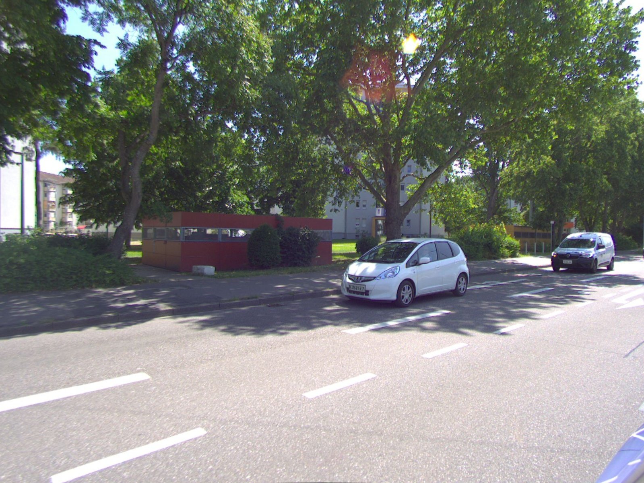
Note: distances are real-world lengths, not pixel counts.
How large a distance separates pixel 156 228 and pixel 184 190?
5.15 m

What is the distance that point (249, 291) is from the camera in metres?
9.95

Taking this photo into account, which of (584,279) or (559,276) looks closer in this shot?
(584,279)

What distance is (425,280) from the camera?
935cm

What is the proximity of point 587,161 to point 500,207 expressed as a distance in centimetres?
2469

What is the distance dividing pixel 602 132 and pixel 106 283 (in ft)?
116

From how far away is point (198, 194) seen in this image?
2224 centimetres

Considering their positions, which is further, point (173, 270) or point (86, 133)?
point (173, 270)

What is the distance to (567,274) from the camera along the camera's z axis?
1619 cm

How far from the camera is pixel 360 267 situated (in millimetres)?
9474

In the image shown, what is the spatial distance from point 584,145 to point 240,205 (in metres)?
29.9

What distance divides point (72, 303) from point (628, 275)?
18.9 meters

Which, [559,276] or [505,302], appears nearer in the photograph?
[505,302]

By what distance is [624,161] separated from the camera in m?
32.2

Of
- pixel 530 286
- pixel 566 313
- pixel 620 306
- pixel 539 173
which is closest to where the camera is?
pixel 566 313

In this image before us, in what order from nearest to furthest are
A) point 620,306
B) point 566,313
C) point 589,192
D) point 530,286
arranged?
point 566,313, point 620,306, point 530,286, point 589,192

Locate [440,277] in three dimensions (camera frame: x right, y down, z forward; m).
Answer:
(2.92, 0.84, 9.79)

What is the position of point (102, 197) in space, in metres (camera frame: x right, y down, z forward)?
(-11.54, -2.21, 21.03)

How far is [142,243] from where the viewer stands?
18.8 meters

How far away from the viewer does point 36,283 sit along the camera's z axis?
370 inches

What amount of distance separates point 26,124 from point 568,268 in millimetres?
22345

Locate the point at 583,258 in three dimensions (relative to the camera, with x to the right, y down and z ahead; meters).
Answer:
(11.38, 0.71, 17.39)

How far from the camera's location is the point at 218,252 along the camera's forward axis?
16281 mm
